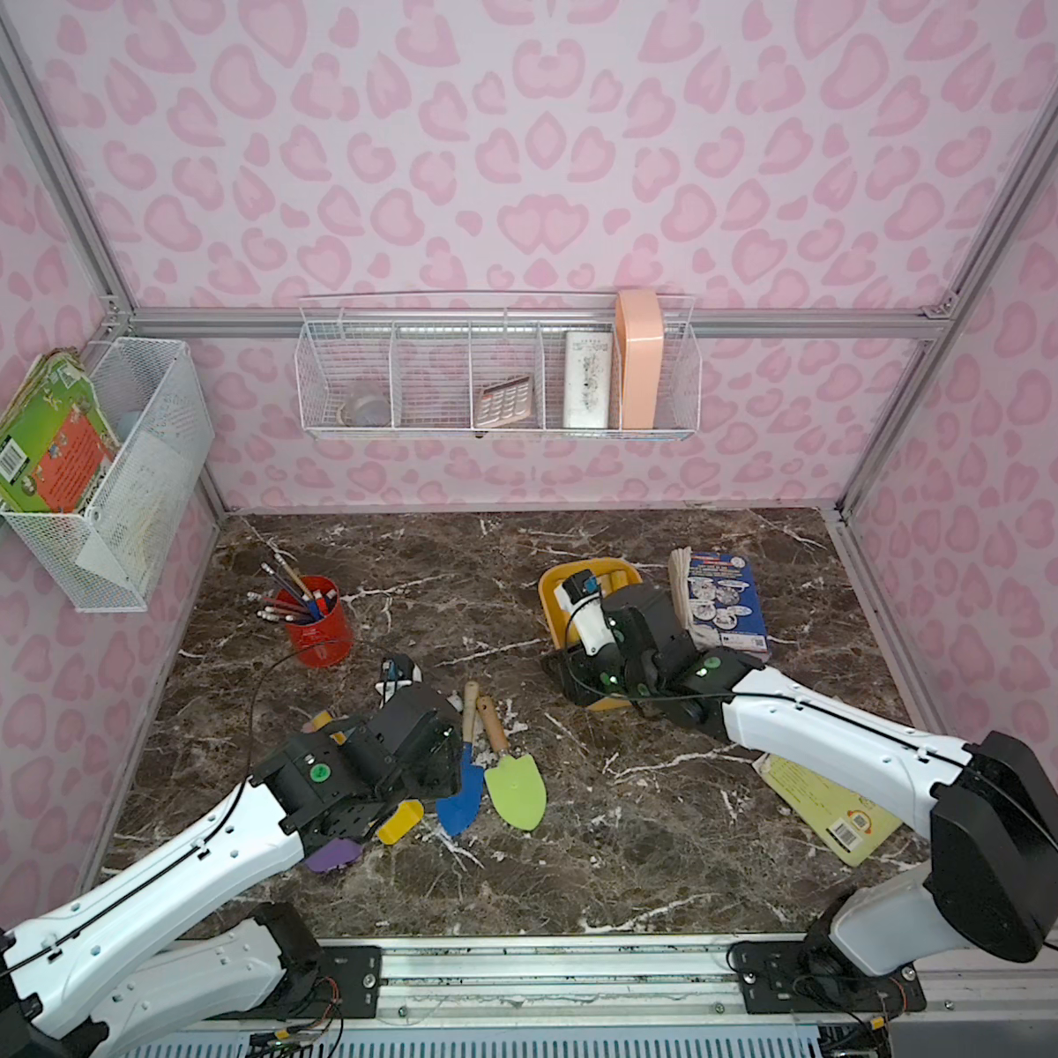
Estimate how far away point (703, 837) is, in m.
0.857
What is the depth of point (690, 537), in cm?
119.3
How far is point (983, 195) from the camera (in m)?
0.862
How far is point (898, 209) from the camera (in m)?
0.876
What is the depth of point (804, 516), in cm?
122.8
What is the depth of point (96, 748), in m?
0.929
